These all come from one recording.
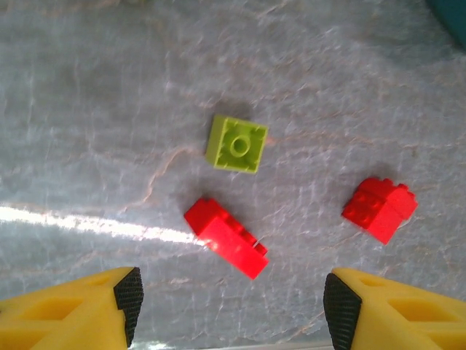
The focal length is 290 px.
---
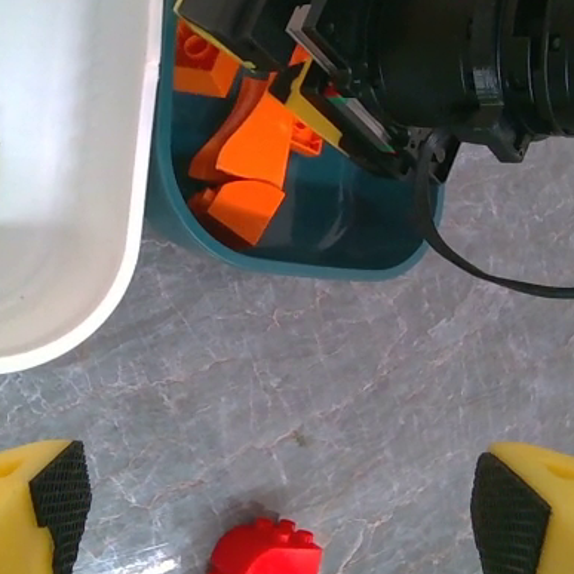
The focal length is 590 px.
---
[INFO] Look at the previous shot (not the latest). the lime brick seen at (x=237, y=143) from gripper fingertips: 112mm
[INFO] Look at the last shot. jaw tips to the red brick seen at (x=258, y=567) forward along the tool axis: 118mm
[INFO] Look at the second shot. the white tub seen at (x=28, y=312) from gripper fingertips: 176mm
